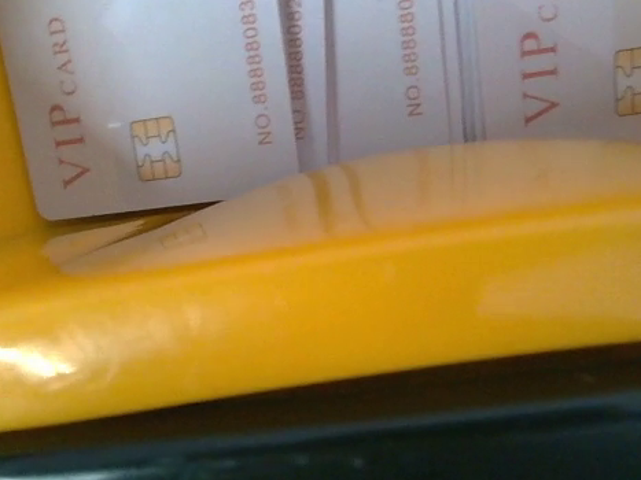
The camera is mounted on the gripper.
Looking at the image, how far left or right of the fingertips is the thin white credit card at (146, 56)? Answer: 3.2 cm left
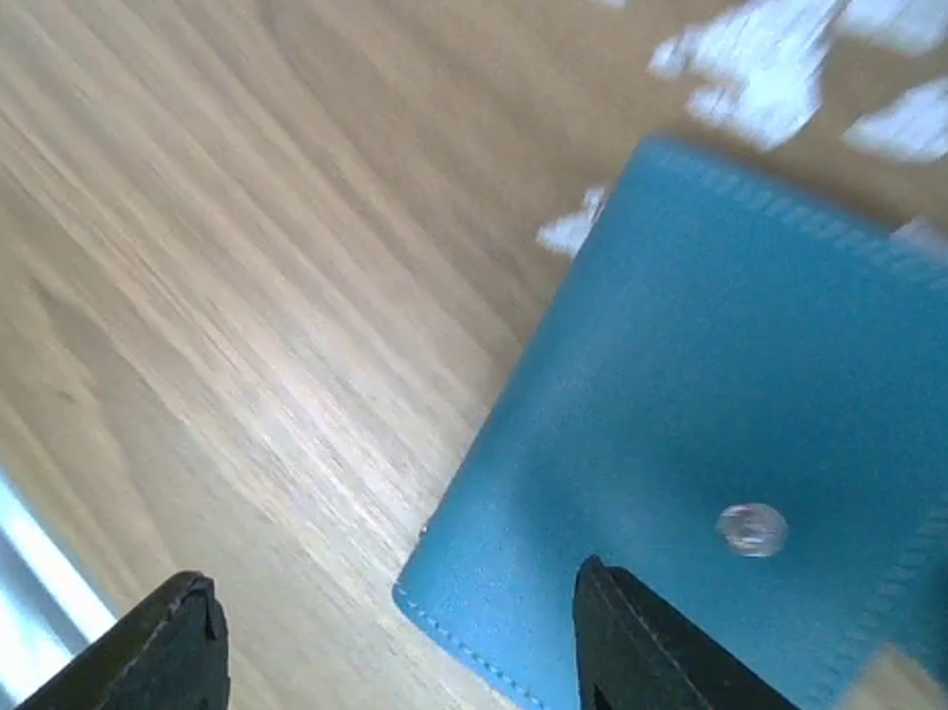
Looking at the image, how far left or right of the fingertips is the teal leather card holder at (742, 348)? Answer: 5.7 cm right
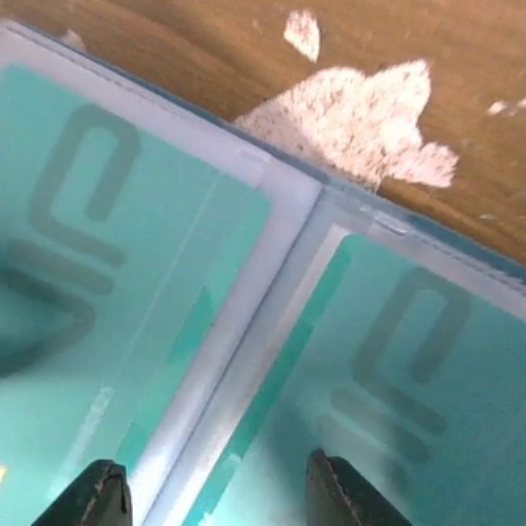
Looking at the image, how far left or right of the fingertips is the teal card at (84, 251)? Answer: 2.6 cm left
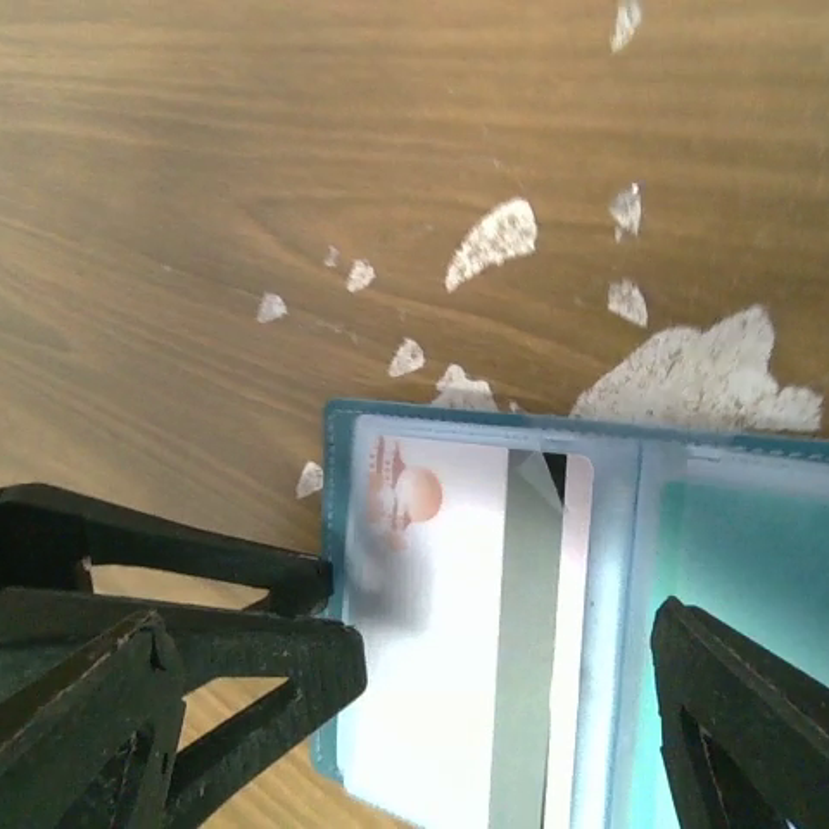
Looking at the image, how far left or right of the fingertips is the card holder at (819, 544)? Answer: 6.7 cm right
